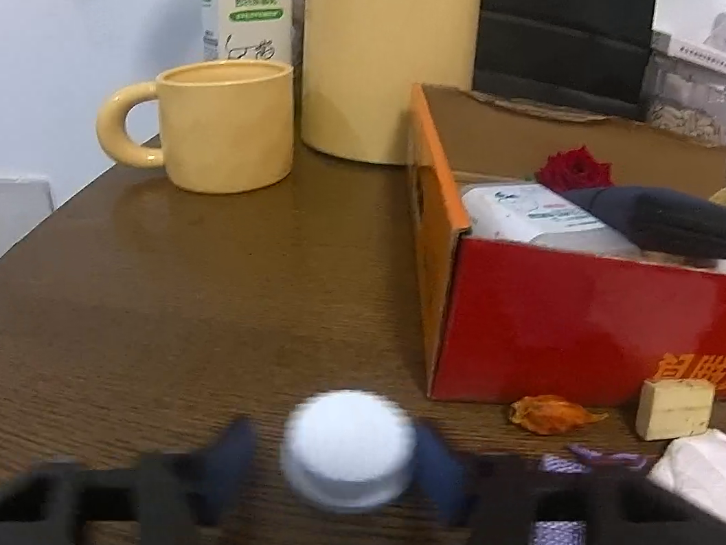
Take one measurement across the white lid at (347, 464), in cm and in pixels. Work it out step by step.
Actual span ≈ 3.8 cm
Edge pixels: (347, 390), (347, 512)
Span in the image = 512 - 390 = 122 px
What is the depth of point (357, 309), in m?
0.23
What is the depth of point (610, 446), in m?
0.17
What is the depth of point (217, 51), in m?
0.42
